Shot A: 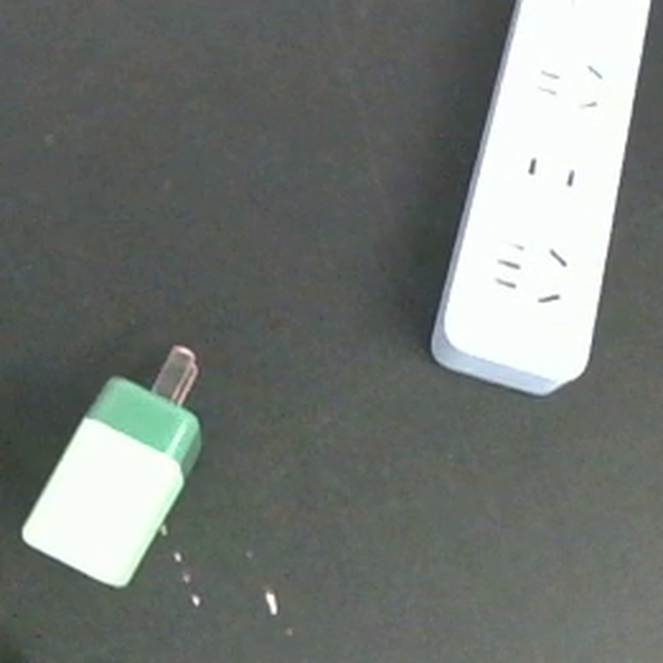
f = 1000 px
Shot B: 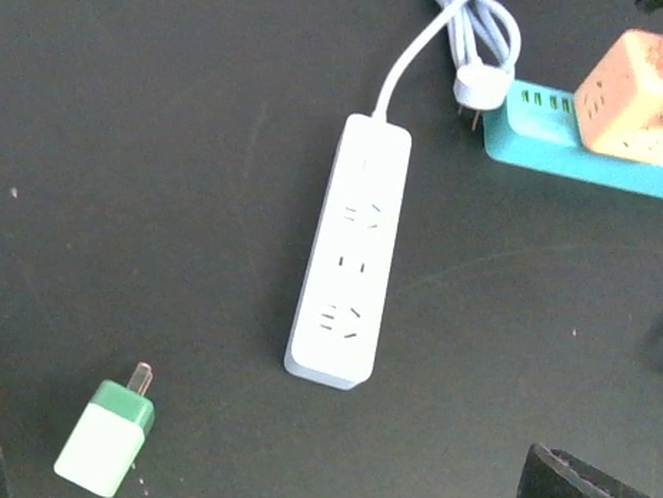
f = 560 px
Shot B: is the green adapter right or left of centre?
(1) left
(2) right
1
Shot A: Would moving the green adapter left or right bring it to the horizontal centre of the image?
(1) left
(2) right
2
